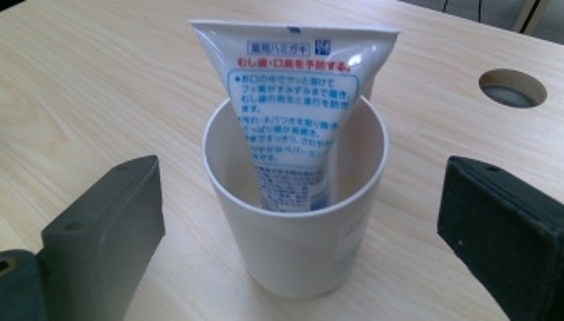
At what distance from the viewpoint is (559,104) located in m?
0.29

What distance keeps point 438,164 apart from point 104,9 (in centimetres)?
41.7

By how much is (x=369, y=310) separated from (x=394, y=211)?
6.6 cm

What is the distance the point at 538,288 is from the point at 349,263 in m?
0.12

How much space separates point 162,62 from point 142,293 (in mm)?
230

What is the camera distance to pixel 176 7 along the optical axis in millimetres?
423

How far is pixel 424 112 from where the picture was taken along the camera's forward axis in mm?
290

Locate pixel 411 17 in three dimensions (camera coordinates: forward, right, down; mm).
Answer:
(378, 134, -149)

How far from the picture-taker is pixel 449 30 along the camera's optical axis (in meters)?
0.36

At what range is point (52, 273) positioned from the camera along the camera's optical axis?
0.208 ft

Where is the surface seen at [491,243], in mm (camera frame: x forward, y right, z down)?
(80, 45, 18)

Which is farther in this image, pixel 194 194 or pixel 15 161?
pixel 15 161

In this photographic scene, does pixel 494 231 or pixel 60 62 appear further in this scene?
pixel 60 62

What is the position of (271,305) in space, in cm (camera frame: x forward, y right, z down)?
(20.2, -0.6, 8.0)

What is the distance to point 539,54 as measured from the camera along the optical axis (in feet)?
1.08

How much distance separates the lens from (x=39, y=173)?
0.27m

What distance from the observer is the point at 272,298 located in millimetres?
205

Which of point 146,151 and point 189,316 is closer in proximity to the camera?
point 189,316

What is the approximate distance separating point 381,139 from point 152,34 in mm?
329

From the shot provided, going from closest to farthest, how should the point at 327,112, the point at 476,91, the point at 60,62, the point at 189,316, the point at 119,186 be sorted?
the point at 119,186 < the point at 327,112 < the point at 189,316 < the point at 476,91 < the point at 60,62

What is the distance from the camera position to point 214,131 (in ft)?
0.52

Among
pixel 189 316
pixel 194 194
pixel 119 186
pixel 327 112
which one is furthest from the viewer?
pixel 194 194

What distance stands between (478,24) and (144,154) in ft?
1.12
